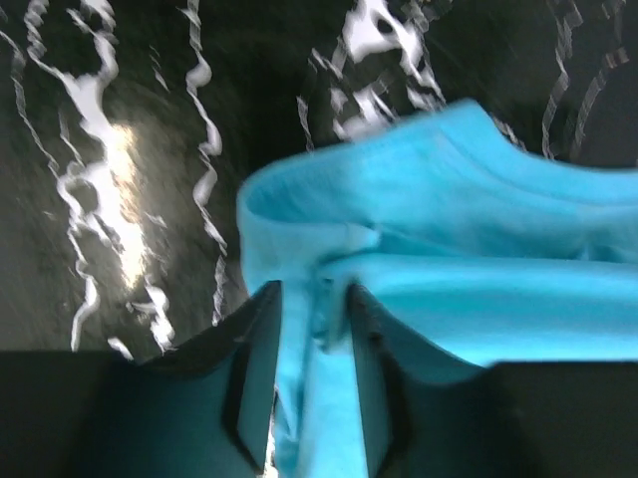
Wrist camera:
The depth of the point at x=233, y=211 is 15 cm.
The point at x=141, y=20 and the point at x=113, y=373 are 13 cm apart.
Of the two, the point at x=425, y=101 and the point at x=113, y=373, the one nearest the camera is the point at x=113, y=373.
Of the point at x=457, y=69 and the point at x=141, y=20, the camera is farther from the point at x=457, y=69.
